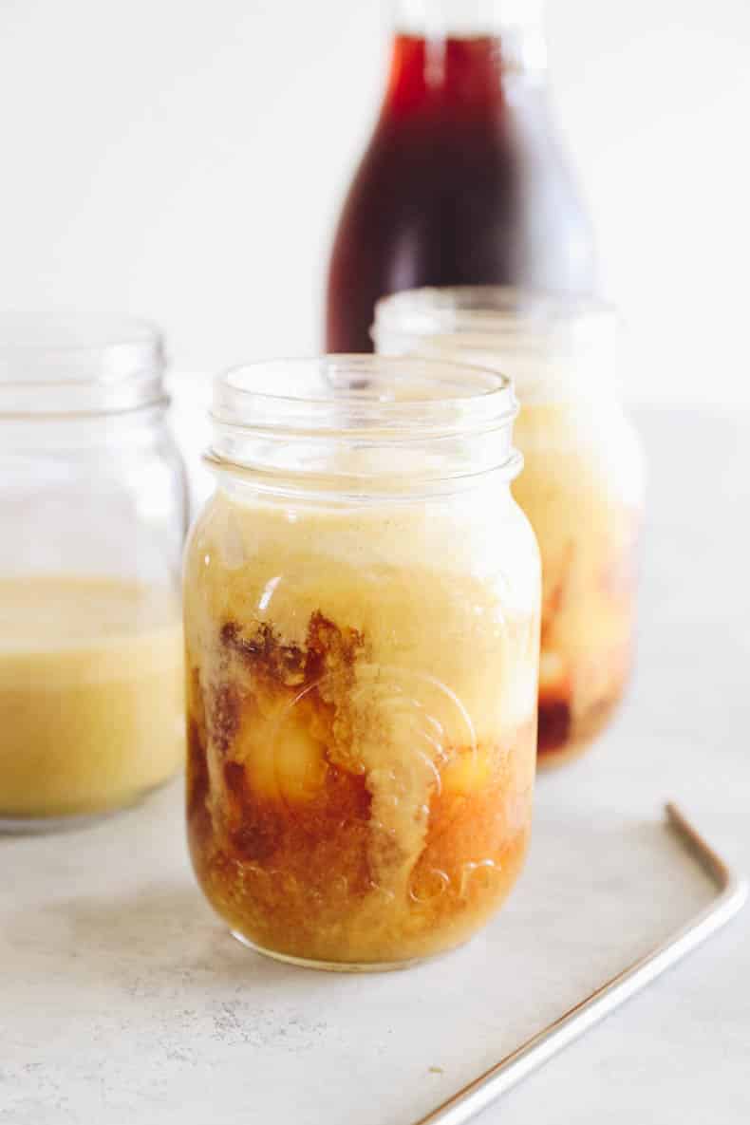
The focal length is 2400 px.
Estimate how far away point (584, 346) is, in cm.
62.8
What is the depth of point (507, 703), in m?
0.55
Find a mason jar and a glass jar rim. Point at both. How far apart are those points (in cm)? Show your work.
Mason jar: pixel (360, 662), depth ≈ 52.4 cm
Glass jar rim: pixel (362, 421), depth ≈ 53.0 cm
Offset across the image ≈ 5.3 cm
Depth offset = 53.0 - 52.4 = 0.6 cm
Total distance = √(offset across the image² + depth offset²) = √(5.3² + 0.6²) = 5.3 cm
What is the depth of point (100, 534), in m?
0.66
